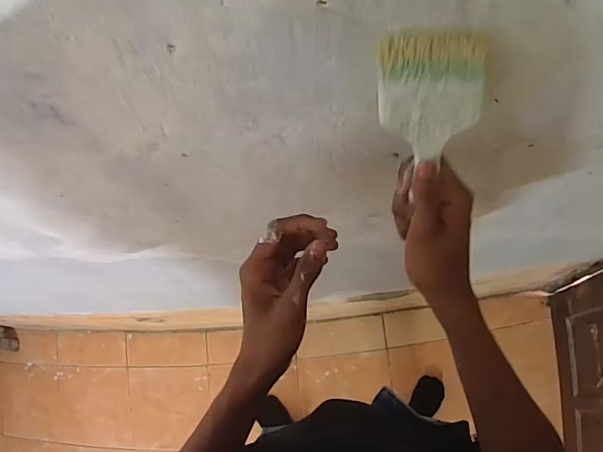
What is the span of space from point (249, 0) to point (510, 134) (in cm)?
28.4

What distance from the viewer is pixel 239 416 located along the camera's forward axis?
41.3 centimetres

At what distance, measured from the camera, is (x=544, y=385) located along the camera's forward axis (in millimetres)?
1439

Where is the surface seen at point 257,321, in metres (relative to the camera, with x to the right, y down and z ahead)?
(-0.037, 0.080, 0.396)

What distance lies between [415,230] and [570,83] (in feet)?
0.57

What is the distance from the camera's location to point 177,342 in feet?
5.25

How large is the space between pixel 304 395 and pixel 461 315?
1.24 m

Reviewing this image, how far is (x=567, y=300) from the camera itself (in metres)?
1.35

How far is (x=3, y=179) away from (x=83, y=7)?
268 millimetres

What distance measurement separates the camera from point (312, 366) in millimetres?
1525

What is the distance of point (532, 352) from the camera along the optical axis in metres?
1.44

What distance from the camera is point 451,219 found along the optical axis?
358mm

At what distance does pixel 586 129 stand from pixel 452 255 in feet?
0.65

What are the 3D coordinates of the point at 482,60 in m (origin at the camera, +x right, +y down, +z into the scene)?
(0.115, -0.104, 0.279)

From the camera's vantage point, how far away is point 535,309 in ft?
4.80

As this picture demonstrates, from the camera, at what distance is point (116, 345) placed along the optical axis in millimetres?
1598

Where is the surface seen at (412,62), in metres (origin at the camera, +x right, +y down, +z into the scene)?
(0.068, -0.100, 0.278)
